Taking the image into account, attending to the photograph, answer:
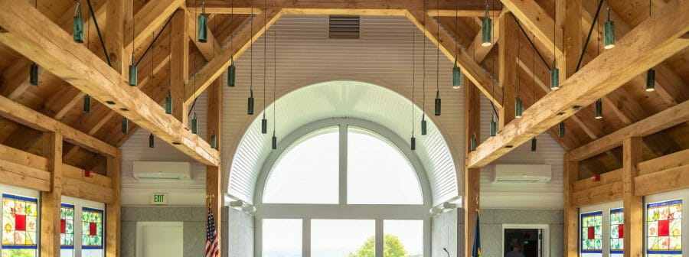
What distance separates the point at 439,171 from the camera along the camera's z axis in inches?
576

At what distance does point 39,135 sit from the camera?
34.7ft

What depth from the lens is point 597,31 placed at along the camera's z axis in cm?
928

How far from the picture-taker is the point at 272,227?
51.4 feet

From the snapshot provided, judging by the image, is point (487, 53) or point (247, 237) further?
point (247, 237)

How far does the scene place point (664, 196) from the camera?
380 inches

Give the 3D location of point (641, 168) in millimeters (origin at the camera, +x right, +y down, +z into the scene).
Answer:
(3745, 506, 10250)

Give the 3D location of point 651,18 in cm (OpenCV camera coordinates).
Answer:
(220, -79, 582)

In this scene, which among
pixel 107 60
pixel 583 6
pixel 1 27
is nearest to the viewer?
pixel 1 27

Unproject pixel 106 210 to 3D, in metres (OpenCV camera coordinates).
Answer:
(-3.79, 1.31, 12.98)

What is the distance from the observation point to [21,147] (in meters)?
10.5

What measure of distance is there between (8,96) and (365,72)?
5.76m

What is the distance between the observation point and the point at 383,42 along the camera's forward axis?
13.1m

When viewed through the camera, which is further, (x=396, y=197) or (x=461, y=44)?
(x=396, y=197)

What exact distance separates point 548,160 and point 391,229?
3.88m

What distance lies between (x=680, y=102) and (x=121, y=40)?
20.2ft

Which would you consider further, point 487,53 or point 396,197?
point 396,197

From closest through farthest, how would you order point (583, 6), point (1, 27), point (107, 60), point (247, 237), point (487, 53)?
point (1, 27), point (107, 60), point (583, 6), point (487, 53), point (247, 237)

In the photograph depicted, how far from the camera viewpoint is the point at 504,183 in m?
13.0

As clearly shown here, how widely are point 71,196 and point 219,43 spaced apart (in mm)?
3212

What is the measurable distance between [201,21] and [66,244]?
5782mm

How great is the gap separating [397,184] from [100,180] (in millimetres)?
5985

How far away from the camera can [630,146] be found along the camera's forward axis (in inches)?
413
